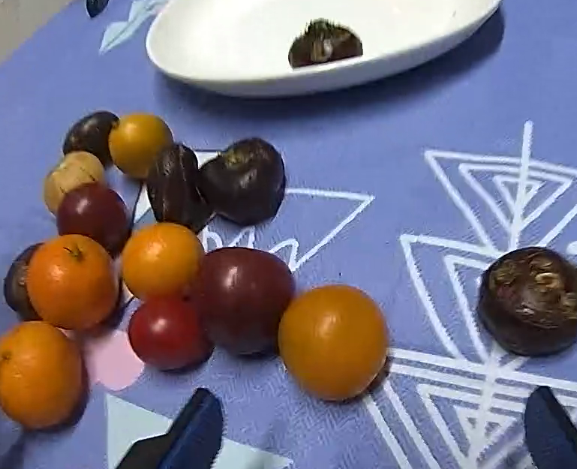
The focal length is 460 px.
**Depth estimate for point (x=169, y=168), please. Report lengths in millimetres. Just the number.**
207

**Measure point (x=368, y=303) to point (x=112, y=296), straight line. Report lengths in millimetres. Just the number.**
116

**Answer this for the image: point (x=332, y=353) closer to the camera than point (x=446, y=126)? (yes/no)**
yes

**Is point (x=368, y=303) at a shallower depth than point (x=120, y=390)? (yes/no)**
yes

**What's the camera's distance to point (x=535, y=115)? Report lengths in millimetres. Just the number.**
210

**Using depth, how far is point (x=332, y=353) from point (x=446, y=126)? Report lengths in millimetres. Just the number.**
140

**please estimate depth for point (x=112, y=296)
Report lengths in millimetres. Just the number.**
196

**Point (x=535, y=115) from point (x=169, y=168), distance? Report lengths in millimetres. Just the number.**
183

